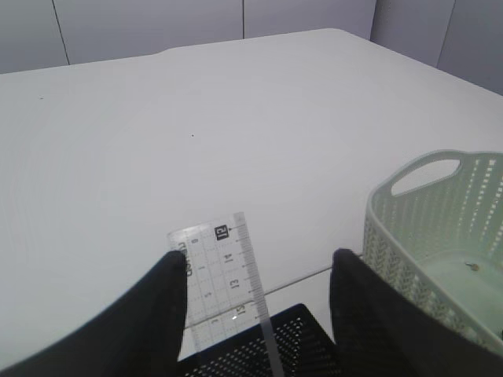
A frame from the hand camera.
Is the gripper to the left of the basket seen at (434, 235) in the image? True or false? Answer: true
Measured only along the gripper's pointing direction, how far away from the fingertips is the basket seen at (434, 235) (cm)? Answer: 16.7
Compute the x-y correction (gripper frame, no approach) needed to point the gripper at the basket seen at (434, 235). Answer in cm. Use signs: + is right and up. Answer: 13.9, -8.0
